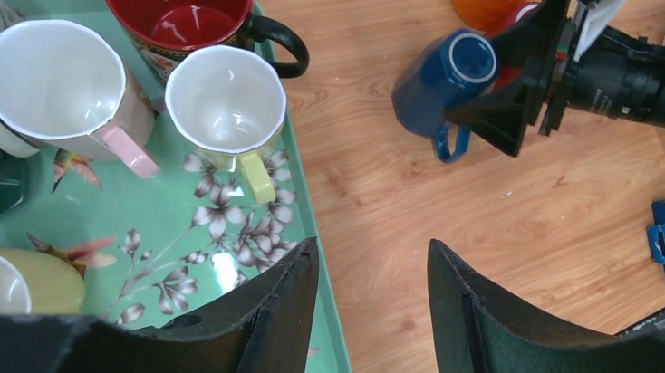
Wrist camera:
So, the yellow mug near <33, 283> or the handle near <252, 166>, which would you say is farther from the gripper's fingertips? yellow mug
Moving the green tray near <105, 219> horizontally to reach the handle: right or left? right
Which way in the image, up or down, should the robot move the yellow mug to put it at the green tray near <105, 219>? up
